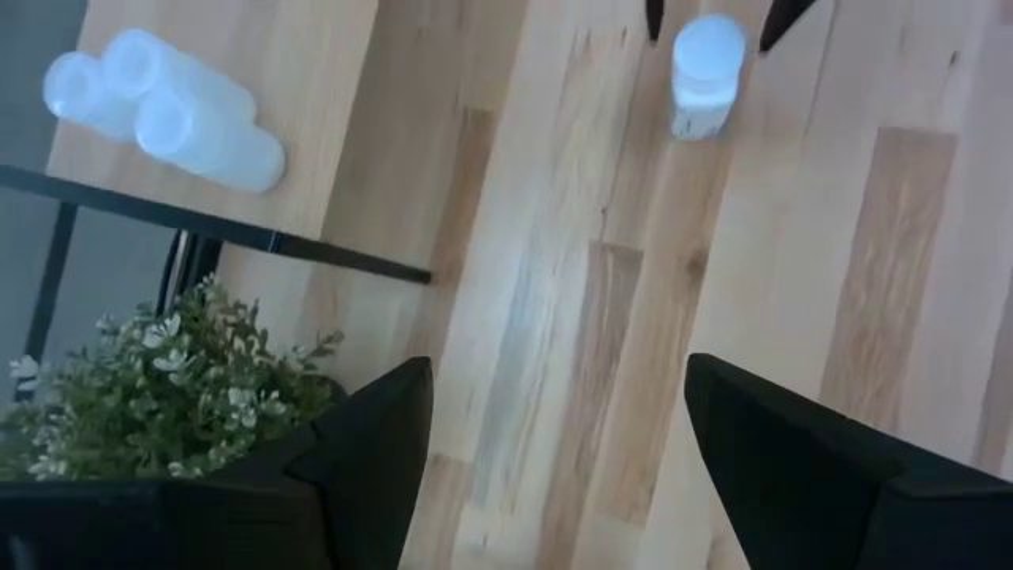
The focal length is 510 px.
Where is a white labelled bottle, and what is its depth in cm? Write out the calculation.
Pixel: (708, 49)
Opposite edges: (672, 76), (737, 77)
Apparent size = √((737 − 672)² + (77 − 76)²) = 65 px
Real size ≈ 3.6 cm
Depth = focal length × real size ÷ apparent size = 510 × 3.6 ÷ 65 = 28.2 cm
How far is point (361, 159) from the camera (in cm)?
42.2
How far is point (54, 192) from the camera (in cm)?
26.5
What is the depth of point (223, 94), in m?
0.25
